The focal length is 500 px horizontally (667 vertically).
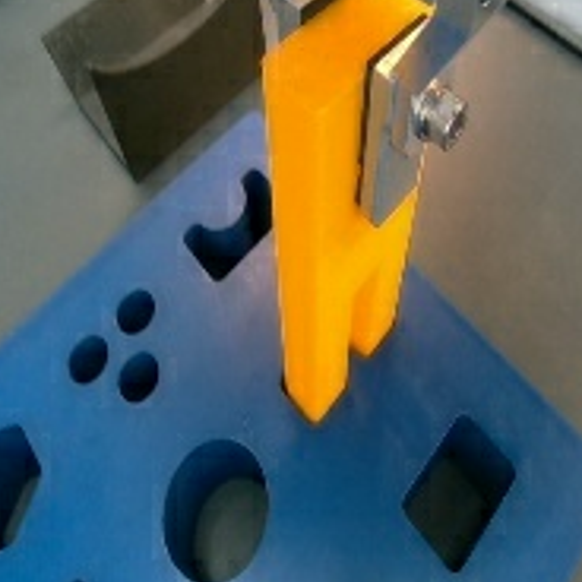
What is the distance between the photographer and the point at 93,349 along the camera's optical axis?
24.3 cm

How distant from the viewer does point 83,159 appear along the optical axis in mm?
350

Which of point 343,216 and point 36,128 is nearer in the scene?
point 343,216

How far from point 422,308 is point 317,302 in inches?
3.66

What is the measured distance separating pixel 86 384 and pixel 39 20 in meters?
0.296

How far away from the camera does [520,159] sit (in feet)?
1.061

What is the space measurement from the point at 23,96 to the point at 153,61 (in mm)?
143

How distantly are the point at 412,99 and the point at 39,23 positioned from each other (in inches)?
16.18

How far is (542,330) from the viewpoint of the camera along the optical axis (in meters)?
0.276

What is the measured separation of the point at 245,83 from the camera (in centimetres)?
36.2

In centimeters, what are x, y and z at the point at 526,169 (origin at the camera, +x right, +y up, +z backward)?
(15.8, 6.1, -32.0)

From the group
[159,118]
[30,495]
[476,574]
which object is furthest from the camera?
[159,118]

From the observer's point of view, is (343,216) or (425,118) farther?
(343,216)

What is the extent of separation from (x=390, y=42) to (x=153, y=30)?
1.025 feet

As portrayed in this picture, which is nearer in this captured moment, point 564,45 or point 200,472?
point 200,472

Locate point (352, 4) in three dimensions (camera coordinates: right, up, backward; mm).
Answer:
(16, 55, -122)

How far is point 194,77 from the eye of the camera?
0.325m

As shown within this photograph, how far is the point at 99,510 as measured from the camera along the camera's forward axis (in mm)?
208

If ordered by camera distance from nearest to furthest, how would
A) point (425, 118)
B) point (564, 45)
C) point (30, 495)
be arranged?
1. point (425, 118)
2. point (30, 495)
3. point (564, 45)

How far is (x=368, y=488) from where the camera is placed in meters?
0.202

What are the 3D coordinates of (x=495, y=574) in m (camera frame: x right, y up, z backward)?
(0.077, -0.080, -0.186)

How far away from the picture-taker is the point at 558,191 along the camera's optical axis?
0.311 metres
